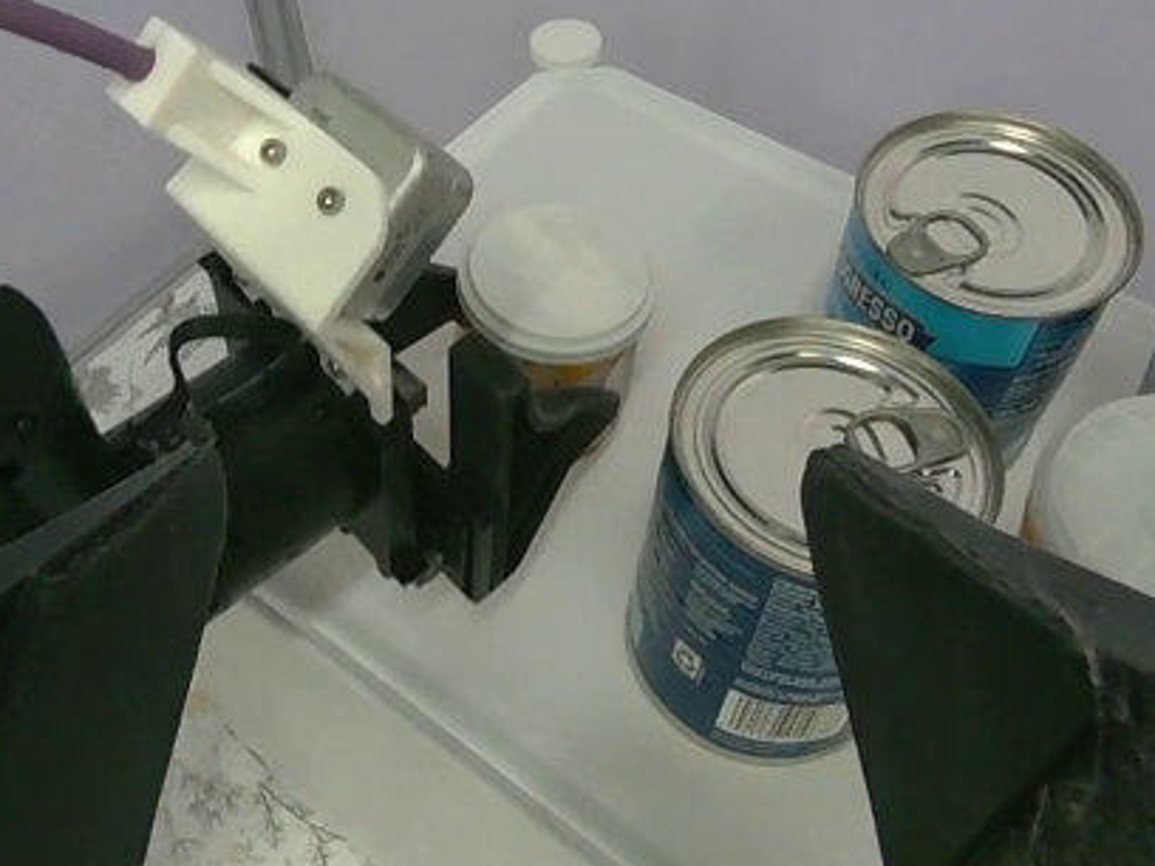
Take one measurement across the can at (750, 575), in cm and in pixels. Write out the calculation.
True size ≈ 12.9 cm
Endpoints: (662, 705), (906, 347)
Size in pixels = √((906 − 662)² + (705 − 347)²) = 433 px
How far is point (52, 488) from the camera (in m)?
0.23
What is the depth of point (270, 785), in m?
0.62
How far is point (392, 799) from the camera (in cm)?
43.6
